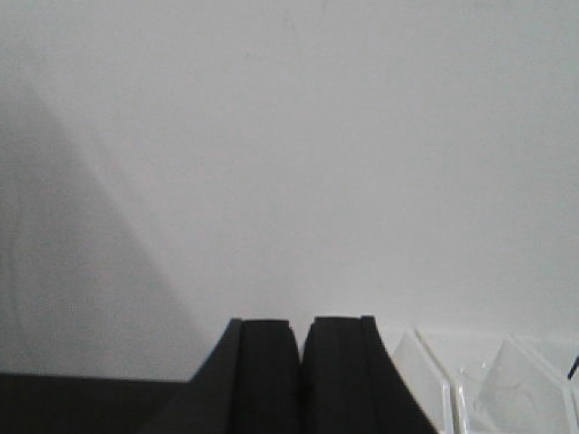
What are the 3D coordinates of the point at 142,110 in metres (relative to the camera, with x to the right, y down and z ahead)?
(-0.213, -0.155, 0.822)

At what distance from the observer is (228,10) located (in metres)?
0.81

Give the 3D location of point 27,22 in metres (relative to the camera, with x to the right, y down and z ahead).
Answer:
(-0.363, -0.271, 0.795)

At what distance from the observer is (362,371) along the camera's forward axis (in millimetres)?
97

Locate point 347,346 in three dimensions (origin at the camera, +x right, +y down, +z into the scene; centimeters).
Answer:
(1.1, 2.4, 10.3)

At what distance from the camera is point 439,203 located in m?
0.87

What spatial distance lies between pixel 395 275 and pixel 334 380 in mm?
808

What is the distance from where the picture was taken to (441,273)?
2.909 ft

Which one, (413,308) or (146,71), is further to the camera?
(413,308)

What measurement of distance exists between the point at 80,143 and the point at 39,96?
3.31 inches

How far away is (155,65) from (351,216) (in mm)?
362

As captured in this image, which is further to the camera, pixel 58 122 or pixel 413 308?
pixel 413 308

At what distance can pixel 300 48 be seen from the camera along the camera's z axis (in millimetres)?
819

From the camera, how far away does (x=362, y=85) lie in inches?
32.72

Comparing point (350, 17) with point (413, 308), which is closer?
point (350, 17)

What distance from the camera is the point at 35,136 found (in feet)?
2.69

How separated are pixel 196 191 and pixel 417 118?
0.35m

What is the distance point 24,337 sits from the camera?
86.6 cm

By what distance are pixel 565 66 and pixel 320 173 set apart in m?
0.40

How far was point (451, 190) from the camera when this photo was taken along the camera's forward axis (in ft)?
2.83

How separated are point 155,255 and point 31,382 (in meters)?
0.26
